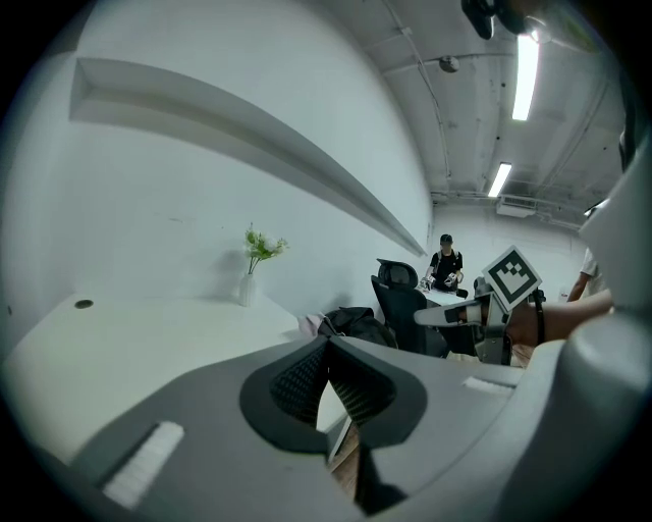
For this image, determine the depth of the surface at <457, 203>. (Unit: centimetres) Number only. 309.7
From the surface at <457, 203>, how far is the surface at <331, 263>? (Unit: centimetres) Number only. 422.4
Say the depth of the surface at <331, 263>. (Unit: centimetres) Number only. 101.8
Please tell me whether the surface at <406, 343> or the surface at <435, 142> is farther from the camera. surface at <435, 142>
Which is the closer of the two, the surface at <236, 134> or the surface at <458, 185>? surface at <236, 134>
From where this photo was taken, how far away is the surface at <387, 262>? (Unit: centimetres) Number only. 89.9
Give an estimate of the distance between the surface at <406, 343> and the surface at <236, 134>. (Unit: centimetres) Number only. 150.5
